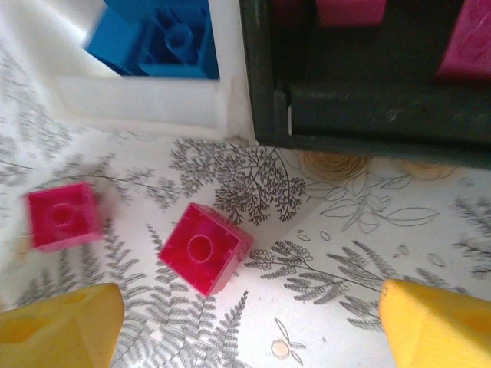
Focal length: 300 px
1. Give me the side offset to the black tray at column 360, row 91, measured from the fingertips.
Right by 3.9 centimeters.
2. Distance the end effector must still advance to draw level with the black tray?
3.8 centimeters.
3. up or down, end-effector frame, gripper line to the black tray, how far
Up by 5.7 centimeters.
